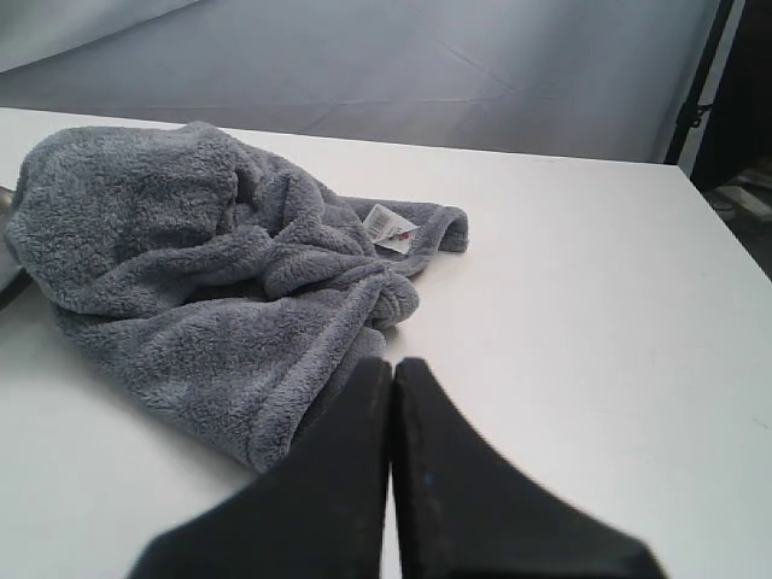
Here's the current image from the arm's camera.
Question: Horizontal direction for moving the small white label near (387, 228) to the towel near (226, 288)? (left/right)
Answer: left

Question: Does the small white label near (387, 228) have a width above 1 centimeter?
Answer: Yes.

